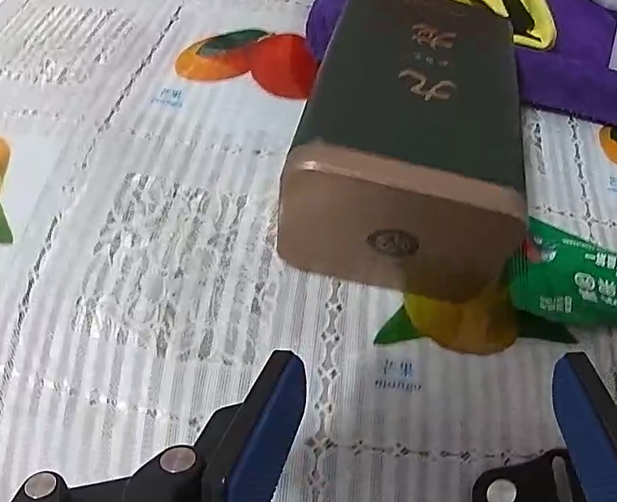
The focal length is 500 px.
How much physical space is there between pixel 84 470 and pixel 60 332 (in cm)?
5.2

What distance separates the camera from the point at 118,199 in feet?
0.672

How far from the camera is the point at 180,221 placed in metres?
0.202

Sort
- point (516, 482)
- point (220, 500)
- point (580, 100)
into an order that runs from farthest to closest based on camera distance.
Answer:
point (580, 100)
point (516, 482)
point (220, 500)

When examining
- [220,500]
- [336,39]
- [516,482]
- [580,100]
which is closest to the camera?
[220,500]

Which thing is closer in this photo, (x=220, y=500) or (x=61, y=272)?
(x=220, y=500)

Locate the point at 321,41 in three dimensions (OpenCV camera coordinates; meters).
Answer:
(0.003, -0.108, 0.244)

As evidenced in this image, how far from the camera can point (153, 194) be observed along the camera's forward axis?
0.208m

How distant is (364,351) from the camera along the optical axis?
0.180m

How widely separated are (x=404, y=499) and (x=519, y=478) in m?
0.041

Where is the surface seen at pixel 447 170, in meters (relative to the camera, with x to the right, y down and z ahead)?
(0.042, -0.025, 0.147)

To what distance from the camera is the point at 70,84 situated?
0.238 m

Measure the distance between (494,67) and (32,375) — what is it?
21.3 centimetres

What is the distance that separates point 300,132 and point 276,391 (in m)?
0.084

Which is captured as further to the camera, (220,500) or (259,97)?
(259,97)

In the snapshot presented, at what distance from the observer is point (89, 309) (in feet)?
0.588

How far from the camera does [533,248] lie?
0.203 meters

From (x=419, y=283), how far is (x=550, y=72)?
0.470ft

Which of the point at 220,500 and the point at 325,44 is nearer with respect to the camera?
the point at 220,500

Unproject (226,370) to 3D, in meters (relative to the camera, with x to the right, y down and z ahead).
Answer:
(-0.030, 0.042, 0.172)

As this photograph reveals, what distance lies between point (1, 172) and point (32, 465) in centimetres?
13.3

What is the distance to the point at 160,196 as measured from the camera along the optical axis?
208 millimetres

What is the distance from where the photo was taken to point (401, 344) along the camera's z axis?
18.2 cm
